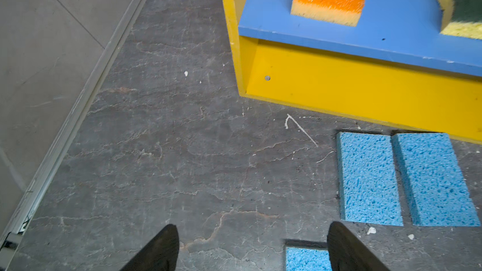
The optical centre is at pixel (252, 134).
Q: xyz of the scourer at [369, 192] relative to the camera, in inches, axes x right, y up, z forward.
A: (6.3, -3.3, 10.5)
